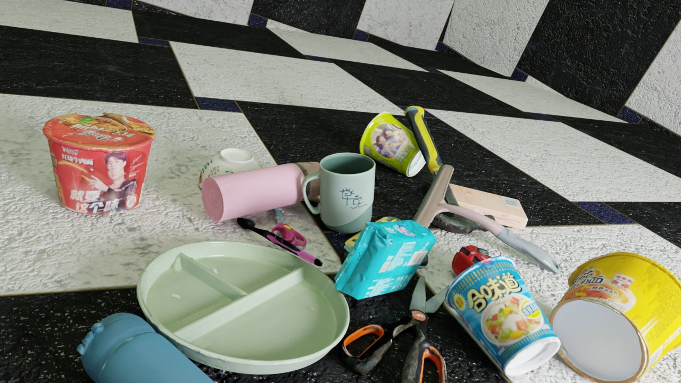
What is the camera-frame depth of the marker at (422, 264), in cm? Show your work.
Edges: (342, 256), (428, 260)
Physical size parallel to the image plane ≈ 12.4 cm
Size in pixels = √((428 - 342)² + (260 - 256)²) = 86 px
Focal length ≈ 490 px
Distance from the camera = focal length · physical size / size in pixels = 490 · 12.4 / 86 = 70.7 cm
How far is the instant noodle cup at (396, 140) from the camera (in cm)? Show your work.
Edges: (363, 132), (425, 163)
Physical size parallel to the image plane ≈ 14.9 cm
Size in pixels = √((425 - 363)² + (163 - 132)²) = 69 px
Distance from the camera = focal length · physical size / size in pixels = 490 · 14.9 / 69 = 105.8 cm
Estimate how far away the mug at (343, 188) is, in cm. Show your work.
Edges: (339, 153), (339, 232)
Physical size parallel to the image plane ≈ 12.3 cm
Size in pixels = 232 - 153 = 79 px
Distance from the camera = focal length · physical size / size in pixels = 490 · 12.3 / 79 = 76.3 cm
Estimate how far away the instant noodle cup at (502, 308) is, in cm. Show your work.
Edges: (470, 266), (535, 369)
Physical size parallel to the image plane ≈ 14.2 cm
Size in pixels = √((535 - 470)² + (369 - 266)²) = 122 px
Distance from the camera = focal length · physical size / size in pixels = 490 · 14.2 / 122 = 57.0 cm
